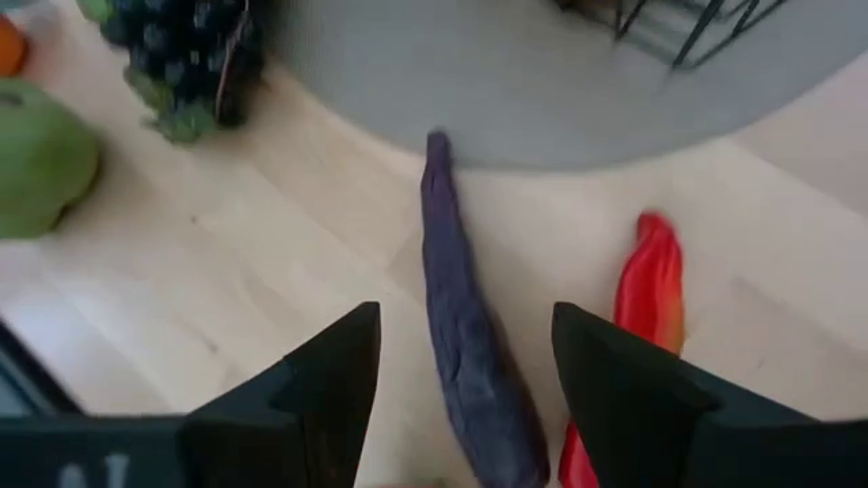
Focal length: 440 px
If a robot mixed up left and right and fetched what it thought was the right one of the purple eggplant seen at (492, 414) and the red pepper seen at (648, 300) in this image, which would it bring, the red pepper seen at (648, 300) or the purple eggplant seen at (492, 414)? the purple eggplant
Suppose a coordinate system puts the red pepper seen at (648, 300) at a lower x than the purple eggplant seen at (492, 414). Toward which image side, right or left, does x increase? left
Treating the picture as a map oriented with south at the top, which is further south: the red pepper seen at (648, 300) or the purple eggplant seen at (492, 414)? the red pepper
